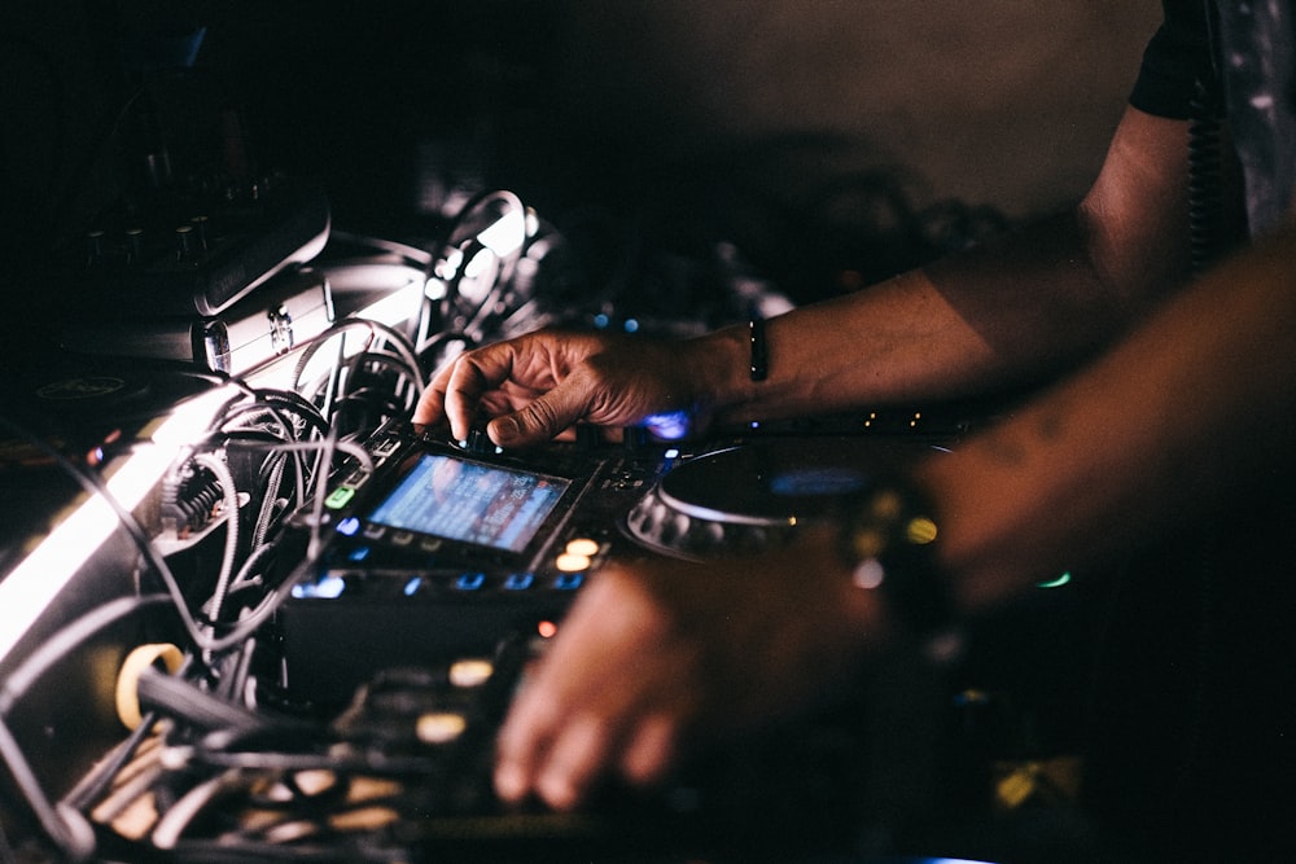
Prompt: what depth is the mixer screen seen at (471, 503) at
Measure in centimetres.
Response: around 102.6 cm

